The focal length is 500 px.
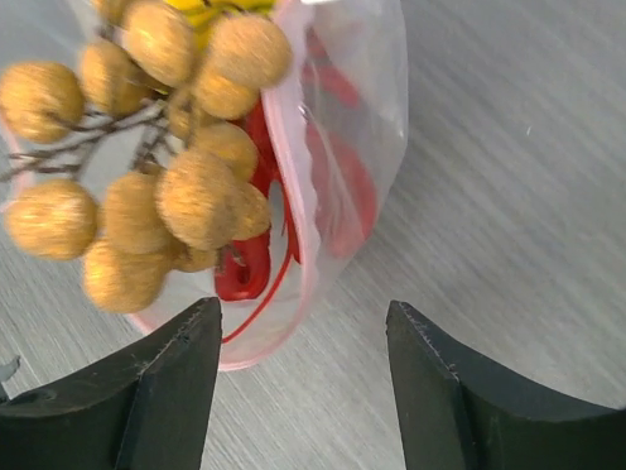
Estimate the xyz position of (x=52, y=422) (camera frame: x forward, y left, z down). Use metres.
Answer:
(0.054, 0.029, 0.021)

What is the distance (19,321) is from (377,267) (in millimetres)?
298

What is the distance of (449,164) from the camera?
353 millimetres

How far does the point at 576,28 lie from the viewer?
1.154ft

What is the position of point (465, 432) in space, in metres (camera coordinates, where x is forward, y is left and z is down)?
(0.075, -0.023, 0.030)

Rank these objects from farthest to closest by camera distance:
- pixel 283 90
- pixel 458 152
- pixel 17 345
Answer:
pixel 17 345 > pixel 458 152 > pixel 283 90

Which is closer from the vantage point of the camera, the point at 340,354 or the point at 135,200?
the point at 135,200

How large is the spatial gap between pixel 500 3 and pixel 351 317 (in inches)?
10.04

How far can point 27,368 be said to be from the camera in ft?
1.291

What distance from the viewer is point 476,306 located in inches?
13.01

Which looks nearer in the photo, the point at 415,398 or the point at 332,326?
the point at 415,398

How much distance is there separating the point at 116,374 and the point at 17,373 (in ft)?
1.250

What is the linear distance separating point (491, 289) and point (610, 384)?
3.59 inches

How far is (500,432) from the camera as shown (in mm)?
61

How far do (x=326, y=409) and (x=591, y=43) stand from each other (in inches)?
12.41

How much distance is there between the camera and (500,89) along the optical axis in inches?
13.98

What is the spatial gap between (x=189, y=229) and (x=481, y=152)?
0.269 meters

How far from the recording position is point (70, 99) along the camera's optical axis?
13.8cm

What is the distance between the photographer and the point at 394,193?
0.357 metres

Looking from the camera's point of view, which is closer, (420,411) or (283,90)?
(420,411)

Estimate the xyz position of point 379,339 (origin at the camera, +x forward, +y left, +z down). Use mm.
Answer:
(340, -46, 72)

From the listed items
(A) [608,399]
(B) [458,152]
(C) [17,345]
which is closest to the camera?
(A) [608,399]

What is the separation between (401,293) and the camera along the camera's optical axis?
34.2 centimetres
